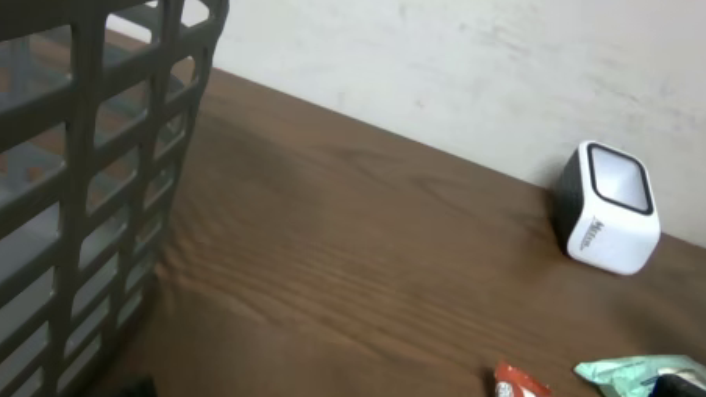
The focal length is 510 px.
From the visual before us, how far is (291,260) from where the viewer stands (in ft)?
1.209

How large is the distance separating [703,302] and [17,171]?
604 millimetres

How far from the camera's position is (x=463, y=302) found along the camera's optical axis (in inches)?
15.12

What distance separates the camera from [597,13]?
509 mm

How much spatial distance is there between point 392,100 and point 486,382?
357mm

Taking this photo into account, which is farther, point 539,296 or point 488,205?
point 488,205

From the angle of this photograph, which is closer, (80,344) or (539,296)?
(80,344)

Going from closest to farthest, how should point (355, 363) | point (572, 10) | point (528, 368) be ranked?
point (355, 363)
point (528, 368)
point (572, 10)

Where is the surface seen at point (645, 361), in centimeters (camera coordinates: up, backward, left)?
(-12.3, -35.6, -22.0)

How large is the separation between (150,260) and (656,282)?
49.3 cm

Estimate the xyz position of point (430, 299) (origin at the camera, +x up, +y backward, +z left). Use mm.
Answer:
(-76, -376, -59)

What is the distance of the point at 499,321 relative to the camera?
37.9cm

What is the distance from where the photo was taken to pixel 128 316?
0.816ft

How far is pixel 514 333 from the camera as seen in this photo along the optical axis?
371mm

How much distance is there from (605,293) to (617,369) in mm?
123

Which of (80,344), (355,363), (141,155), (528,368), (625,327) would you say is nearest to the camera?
(141,155)

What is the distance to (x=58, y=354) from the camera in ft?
0.590

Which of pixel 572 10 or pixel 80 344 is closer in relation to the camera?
pixel 80 344

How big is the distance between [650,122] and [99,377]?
1.892 feet

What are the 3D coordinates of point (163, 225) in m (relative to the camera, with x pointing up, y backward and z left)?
(-0.013, -0.240, 0.086)

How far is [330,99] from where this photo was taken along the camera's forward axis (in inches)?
23.67

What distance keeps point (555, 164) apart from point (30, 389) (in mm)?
556

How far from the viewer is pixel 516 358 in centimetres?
34.9
